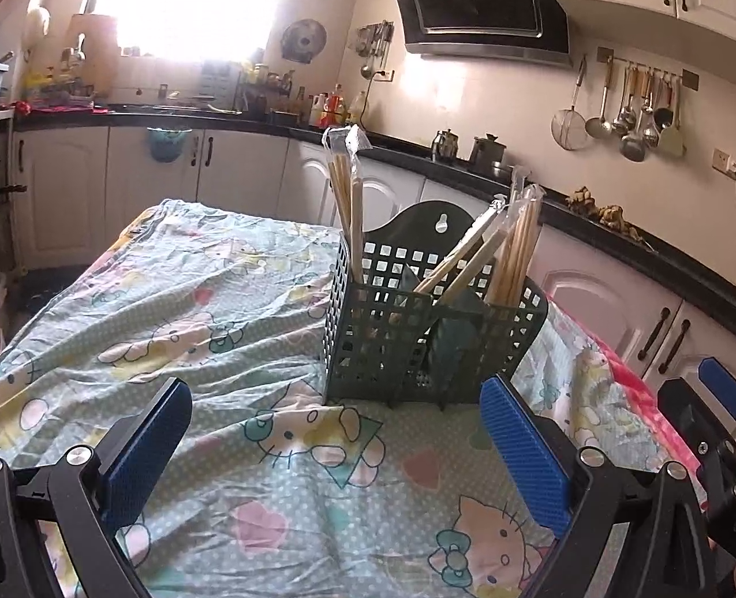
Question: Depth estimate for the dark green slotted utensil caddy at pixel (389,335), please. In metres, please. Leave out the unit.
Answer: 0.263

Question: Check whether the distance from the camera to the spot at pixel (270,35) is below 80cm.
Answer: No.

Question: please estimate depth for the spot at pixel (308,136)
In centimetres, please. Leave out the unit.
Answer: 138.3

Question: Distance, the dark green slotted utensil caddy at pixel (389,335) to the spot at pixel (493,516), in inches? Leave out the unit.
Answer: 6.2

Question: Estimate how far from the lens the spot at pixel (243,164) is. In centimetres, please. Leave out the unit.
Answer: 142.3

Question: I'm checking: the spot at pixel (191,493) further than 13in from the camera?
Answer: No.

